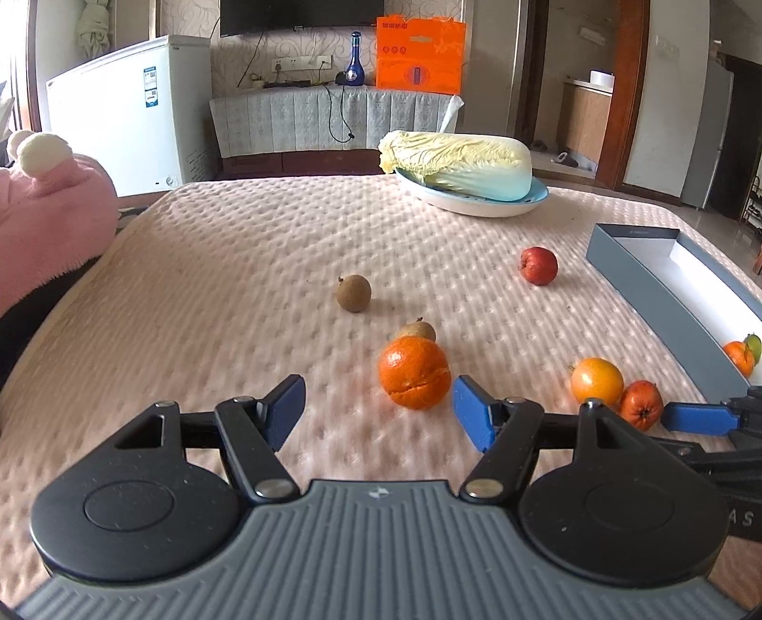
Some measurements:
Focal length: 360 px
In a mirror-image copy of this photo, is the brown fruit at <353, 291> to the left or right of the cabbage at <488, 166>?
right
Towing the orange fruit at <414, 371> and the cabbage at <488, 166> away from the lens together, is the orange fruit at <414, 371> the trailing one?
yes
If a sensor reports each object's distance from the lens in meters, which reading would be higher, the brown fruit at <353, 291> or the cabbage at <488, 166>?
the cabbage
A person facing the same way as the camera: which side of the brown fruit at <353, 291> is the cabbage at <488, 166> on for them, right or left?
right
